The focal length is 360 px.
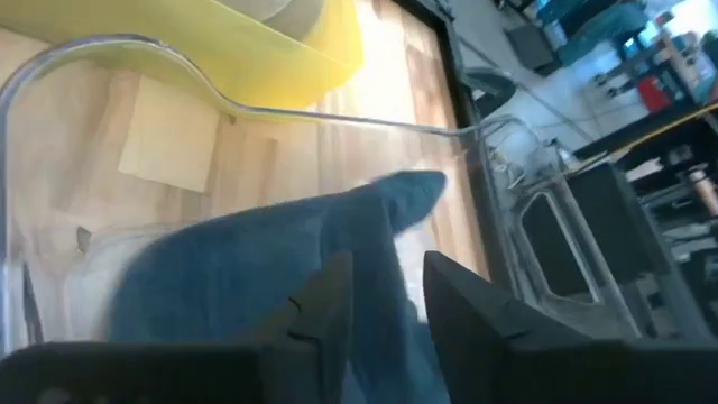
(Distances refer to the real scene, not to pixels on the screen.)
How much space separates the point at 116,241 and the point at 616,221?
1971mm

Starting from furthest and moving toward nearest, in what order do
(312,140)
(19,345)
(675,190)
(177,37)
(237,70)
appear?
(675,190)
(312,140)
(237,70)
(177,37)
(19,345)

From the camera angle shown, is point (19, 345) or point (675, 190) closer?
point (19, 345)

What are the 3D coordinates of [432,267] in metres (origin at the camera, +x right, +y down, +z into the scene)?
(0.019, 0.017, 0.095)

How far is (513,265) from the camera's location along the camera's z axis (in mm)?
332

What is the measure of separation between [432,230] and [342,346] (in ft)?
0.768

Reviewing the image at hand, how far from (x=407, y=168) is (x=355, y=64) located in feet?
0.406

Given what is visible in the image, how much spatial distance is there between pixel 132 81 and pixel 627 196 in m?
2.009

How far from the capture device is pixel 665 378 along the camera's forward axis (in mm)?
36

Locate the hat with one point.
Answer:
(248, 293)

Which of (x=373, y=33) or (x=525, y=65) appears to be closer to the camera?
(x=373, y=33)

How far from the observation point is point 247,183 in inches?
8.41

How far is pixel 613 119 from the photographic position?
12.696ft

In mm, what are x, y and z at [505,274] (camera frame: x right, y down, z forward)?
(131, 63, 325)

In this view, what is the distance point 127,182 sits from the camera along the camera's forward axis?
6.80 inches

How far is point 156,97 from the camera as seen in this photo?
19.9 cm

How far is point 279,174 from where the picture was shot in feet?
0.757

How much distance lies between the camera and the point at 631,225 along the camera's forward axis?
160.5cm
